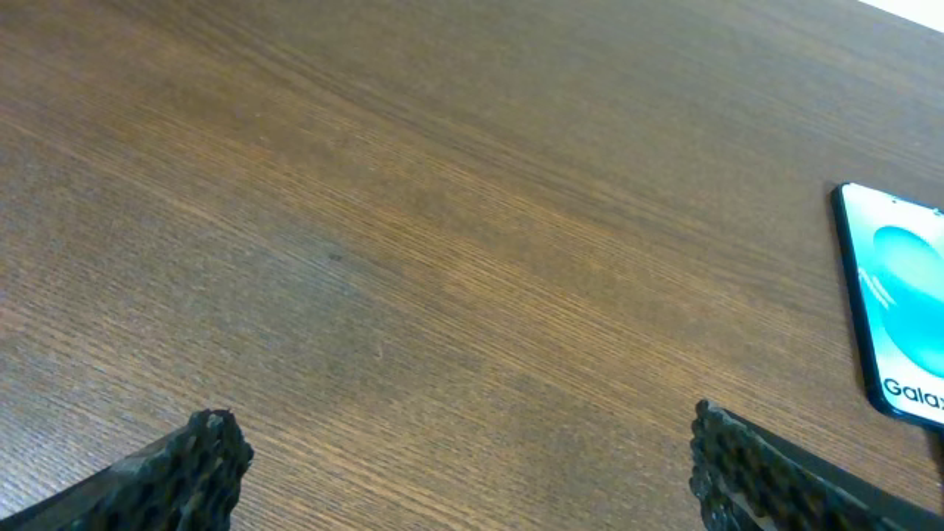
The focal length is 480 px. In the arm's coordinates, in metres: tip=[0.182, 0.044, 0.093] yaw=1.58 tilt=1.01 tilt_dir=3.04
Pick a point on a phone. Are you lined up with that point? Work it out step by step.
Phone: pixel (890, 227)
Spot straight below the gripper: (423, 492)
Error right in the picture ~ 0.278 m
Error up in the picture ~ 0.154 m
Picture right, in the arm's axes = (cos(yaw), sin(yaw)) = (cos(1.58), sin(1.58)) = (-0.009, 1.000)
Picture up, in the arm's axes = (-sin(yaw), cos(yaw)) = (-1.000, -0.009)
Move = error right * picture right + error up * picture up = 0.278 * (-0.009, 1.000) + 0.154 * (-1.000, -0.009) = (-0.157, 0.277) m
Target = tip + move = (0.182, 0.044) + (-0.157, 0.277) = (0.025, 0.321) m
Distance to move = sqrt((-0.157)**2 + 0.277**2) = 0.318 m
Lined up (within 0.02 m)? 0.318 >= 0.02, so no
